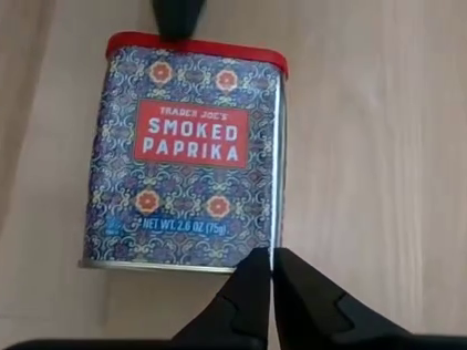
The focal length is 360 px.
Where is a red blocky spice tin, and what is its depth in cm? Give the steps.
Position in the image: (186, 164)
Endpoints: (179, 270), (198, 41)
Span in the image = √((198 − 179)² + (270 − 41)²) = 230 px
Real span ≈ 7.2 cm
Distance from the camera = focal length × real span ÷ span in the image = 360 × 7.2 ÷ 230 = 11.3 cm
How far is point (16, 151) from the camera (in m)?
0.15
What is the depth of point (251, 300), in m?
0.07
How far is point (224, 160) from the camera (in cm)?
11.0
